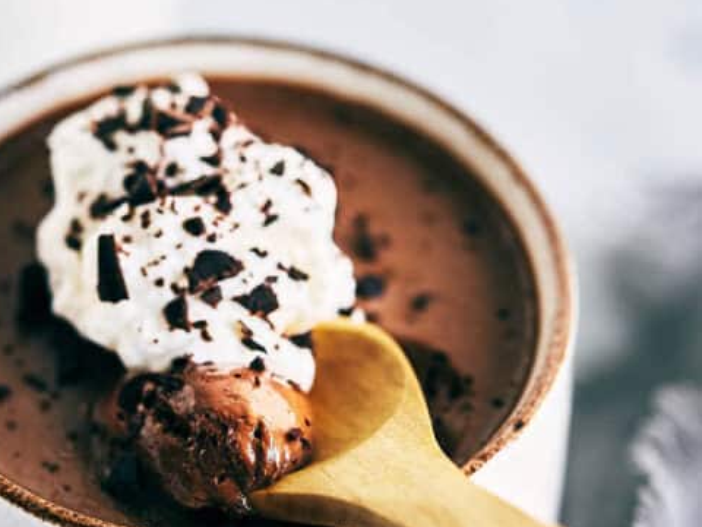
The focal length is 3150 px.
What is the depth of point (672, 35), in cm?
51.4
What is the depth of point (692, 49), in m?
0.513
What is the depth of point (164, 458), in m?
0.353
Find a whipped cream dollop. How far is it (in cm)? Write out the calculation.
Location: (190, 236)
Edge pixels: (50, 136), (316, 322)
Apparent span = √((316 - 50)² + (322 - 136)²) = 325 px
Actual span ≈ 3.8 cm
Distance from the camera = focal length × actual span / apparent span = 3150 × 3.8 / 325 = 36.8 cm
